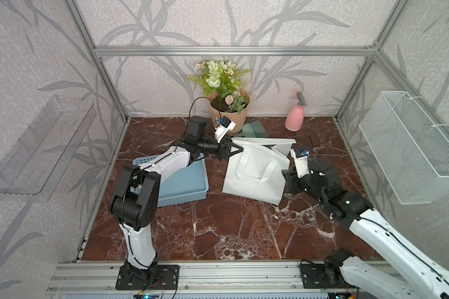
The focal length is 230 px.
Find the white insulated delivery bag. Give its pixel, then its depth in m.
(255, 172), 0.867 m
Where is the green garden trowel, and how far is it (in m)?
(255, 129), 1.160 m
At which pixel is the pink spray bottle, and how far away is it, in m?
(294, 122), 1.146 m
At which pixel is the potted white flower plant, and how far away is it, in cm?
(223, 81), 94.3 cm
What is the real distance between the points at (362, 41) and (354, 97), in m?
0.285
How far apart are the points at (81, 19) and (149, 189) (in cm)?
76.0
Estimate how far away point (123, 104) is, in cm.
120.1
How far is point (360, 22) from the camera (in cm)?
90.1
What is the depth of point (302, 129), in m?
1.180
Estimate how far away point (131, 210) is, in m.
0.502
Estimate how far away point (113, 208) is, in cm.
51.2
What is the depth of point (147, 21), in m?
0.891
